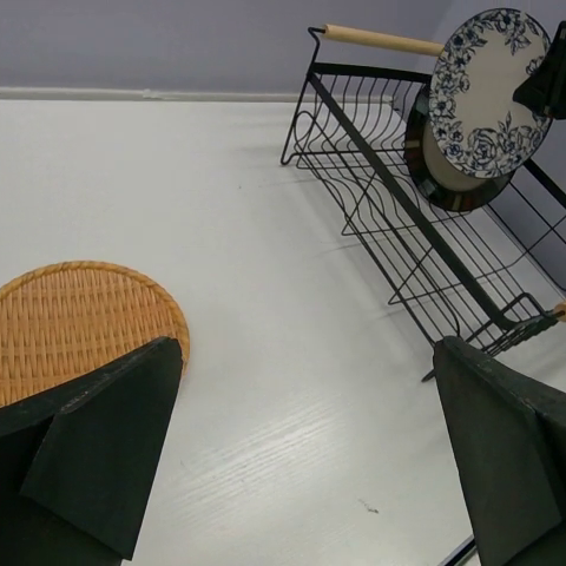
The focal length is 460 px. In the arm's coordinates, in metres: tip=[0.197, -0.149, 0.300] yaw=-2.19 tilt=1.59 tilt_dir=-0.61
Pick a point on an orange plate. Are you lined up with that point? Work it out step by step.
Orange plate: pixel (68, 331)
Where the gripper would land if it went straight down: (183, 536)
Offset right in the image ≈ -0.134 m
Offset up in the image ≈ 0.153 m
Image right, in the arm's axes = (cos(yaw), sin(yaw)) = (cos(-2.19), sin(-2.19)) = (-0.580, -0.814)
Image up, in the arm's axes = (-sin(yaw), cos(yaw)) = (0.814, -0.580)
Move = offset right × image right + offset up × image up = -0.134 × (-0.580, -0.814) + 0.153 × (0.814, -0.580) = (0.202, 0.020) m
Target = tip + move = (0.197, -0.149) + (0.202, 0.020) = (0.399, -0.129) m
Distance to move = √(0.202² + 0.020²) = 0.203 m
Lined up (within 0.02 m)? 0.203 ≥ 0.02, so no
